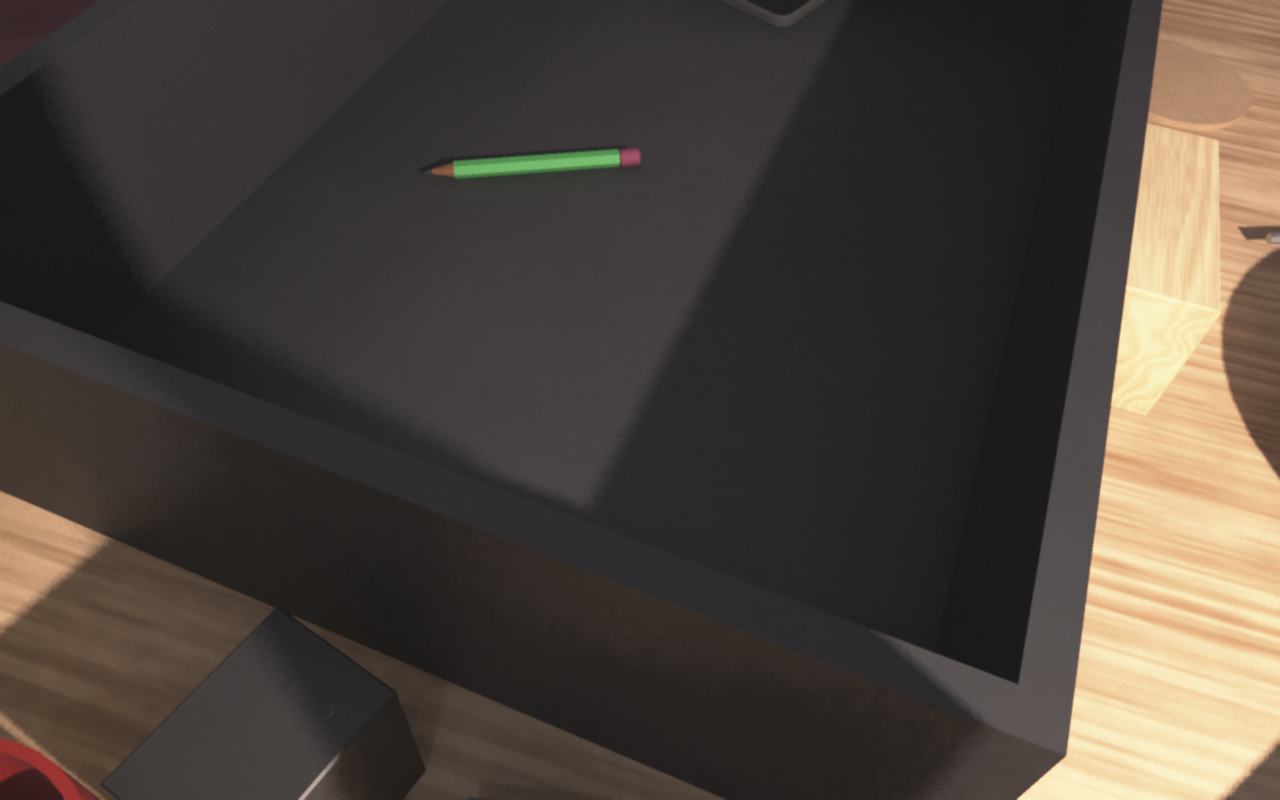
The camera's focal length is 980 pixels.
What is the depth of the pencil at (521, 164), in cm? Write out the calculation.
Real size ~ 11.2 cm
Endpoints: (425, 172), (639, 156)
Size in the image = sqrt((639 - 425)**2 + (172 - 156)**2) = 215 px
Distance from the camera = focal length * real size / size in the image = 980 * 11.2 / 215 = 51.1 cm
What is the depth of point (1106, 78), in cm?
42.6
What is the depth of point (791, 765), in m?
0.285
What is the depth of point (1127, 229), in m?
0.334
